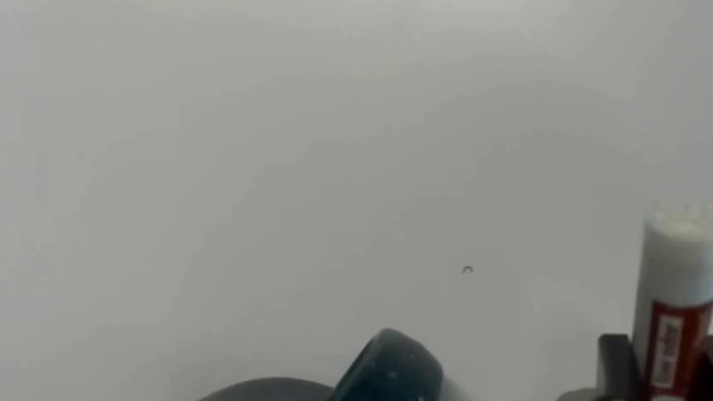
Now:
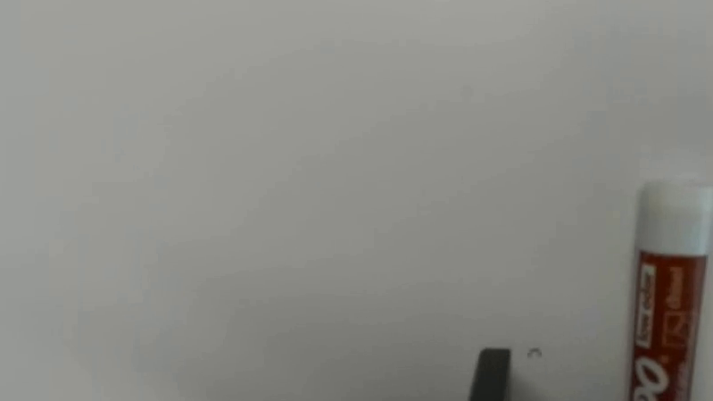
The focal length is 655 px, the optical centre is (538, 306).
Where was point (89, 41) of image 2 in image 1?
[122, 56]
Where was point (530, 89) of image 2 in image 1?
[450, 75]
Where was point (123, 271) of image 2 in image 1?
[150, 228]
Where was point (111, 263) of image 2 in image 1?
[140, 222]
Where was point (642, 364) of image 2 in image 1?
moved
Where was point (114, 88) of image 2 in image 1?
[141, 89]
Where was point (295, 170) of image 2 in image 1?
[281, 142]
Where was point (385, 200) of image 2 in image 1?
[350, 162]
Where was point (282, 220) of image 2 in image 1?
[272, 181]
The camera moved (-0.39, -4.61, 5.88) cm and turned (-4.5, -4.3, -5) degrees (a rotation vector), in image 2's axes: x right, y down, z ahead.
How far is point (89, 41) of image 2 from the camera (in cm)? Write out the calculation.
Same point in image 1: (122, 56)
Lens distortion: small
Corrected for the turn = (122, 56) rotated by (4.5, 4.3, 5) degrees = (200, -26)
Disparity in x = 200 - 89 = 111 px
Pixels from centre = 200 - 538 = -338 px
Depth = (focal length × move right - pixels from centre × move ahead) / disparity = (655 × (-0.39) - (-338) × 5.88) / 111 = (-255.45 - (-1987.44)) / 111 = 1731.99 / 111 = 15.6 cm
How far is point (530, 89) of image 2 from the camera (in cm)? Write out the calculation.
Same point in image 1: (450, 75)
Lens distortion: small
Corrected for the turn = (450, 75) rotated by (4.5, 4.3, 5) degrees = (521, 12)
Disparity in y = 12 - 89 = -77 px
Pixels from centre = 12 - 306 = -294 px
Depth = (focal length × move down - pixels from centre × move ahead) / disparity = (655 × (-4.61) - (-294) × 5.88) / (-77) = (-3019.55 - (-1728.72)) / (-77) = -1290.83 / (-77) = 16.8 cm
